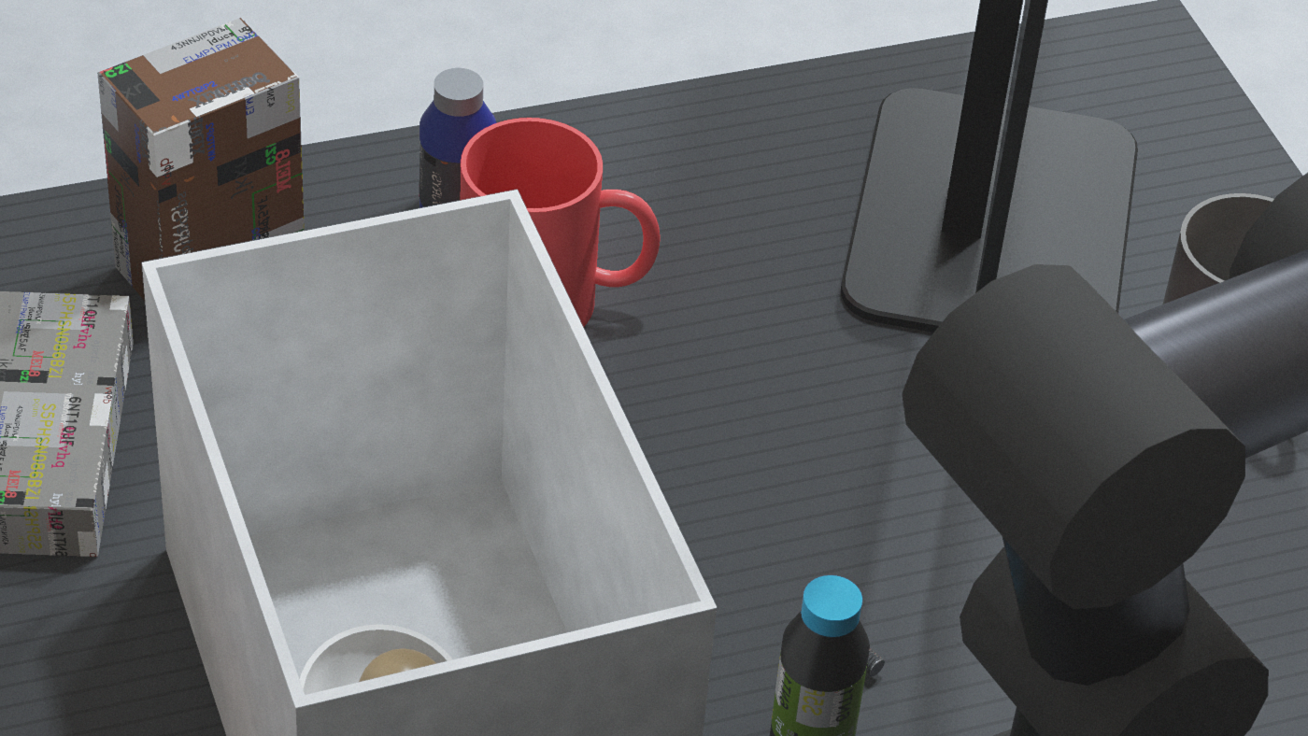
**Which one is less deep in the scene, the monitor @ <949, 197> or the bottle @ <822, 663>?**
the bottle

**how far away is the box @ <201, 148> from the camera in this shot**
1.75 m

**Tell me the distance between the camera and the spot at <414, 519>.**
1.73 m

